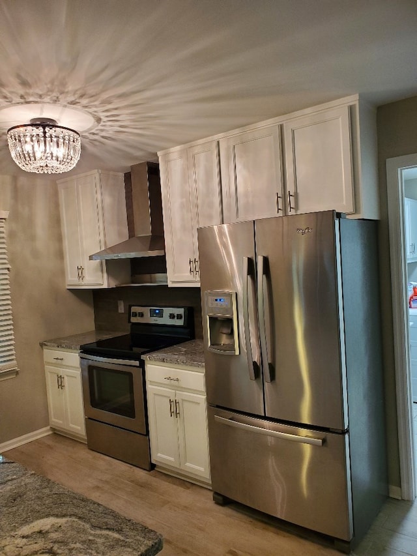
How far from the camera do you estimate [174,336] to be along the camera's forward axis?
3627 mm

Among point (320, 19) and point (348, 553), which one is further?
point (348, 553)

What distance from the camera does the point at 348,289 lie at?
2.13 meters

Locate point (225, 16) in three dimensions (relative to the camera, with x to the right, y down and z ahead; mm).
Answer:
(61, -921, 1428)

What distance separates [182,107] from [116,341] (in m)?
2.12

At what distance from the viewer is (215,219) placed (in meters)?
2.88

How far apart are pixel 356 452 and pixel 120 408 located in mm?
1839

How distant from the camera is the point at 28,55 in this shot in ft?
5.31

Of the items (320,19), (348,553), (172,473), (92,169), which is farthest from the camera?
(92,169)

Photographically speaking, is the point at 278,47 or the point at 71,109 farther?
the point at 71,109

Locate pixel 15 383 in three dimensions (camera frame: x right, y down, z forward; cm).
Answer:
(-176, 96, 370)

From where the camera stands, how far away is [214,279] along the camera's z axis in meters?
2.49

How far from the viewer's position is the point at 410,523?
2.34 meters

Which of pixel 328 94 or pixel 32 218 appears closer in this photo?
pixel 328 94

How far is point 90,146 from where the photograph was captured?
2.87 meters

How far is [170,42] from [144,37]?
10cm

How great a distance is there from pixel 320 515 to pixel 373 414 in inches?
25.0

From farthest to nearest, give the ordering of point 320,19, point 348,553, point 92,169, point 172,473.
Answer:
point 92,169 → point 172,473 → point 348,553 → point 320,19

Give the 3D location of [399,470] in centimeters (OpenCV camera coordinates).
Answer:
(121, 122, 255)

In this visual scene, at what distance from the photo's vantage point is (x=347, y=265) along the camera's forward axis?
2127 mm

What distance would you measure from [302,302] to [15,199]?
289cm

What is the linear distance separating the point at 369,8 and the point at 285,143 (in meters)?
1.08

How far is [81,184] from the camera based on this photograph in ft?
12.5
